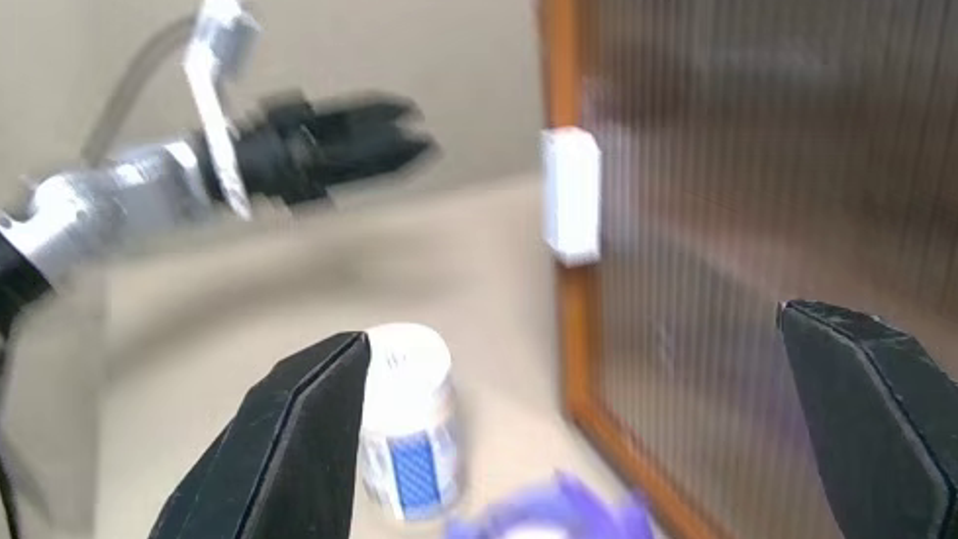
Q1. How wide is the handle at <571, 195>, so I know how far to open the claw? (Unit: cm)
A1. 2.8 cm.

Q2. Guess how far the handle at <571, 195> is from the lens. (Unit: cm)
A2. 36.0 cm.

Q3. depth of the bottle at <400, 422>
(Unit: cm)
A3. 35.5 cm.

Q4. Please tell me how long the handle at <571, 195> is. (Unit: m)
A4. 0.066 m.

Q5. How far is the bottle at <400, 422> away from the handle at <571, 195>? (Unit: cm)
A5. 13.2 cm.

